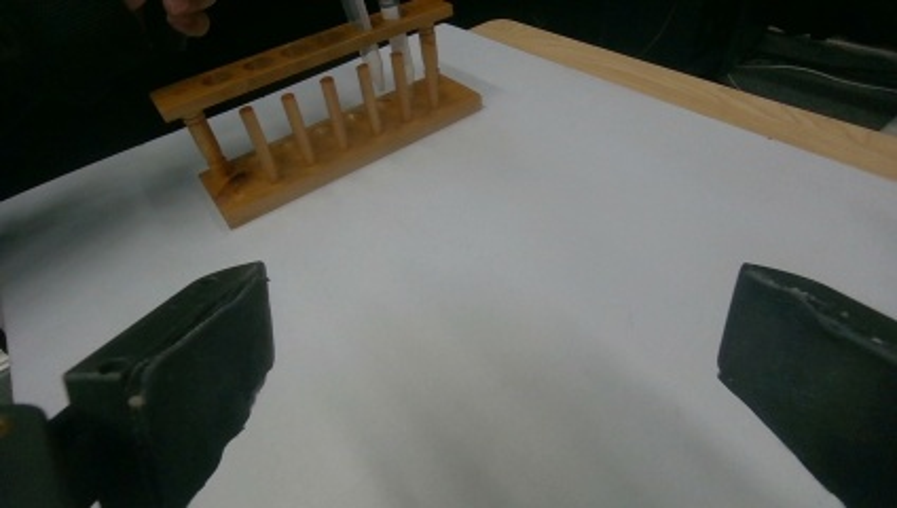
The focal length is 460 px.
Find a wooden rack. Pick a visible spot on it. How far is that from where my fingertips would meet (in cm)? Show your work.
Where the fingertips would meet: at (484, 280), depth ≈ 11.2 cm
Wooden rack: at (252, 183), depth ≈ 35.0 cm
Ahead = object depth − fingertip depth = 35.0 − 11.2 = 23.8 cm
Right of the fingertips ≈ -15.7 cm
Down from the fingertips ≈ -6.0 cm
Total distance = √(ahead² + right² + down²) = √(23.8² + (-15.7)² + (-6.0)²) = 29.1 cm
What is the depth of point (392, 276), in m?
0.291
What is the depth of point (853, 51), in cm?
165.8
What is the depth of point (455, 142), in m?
0.390
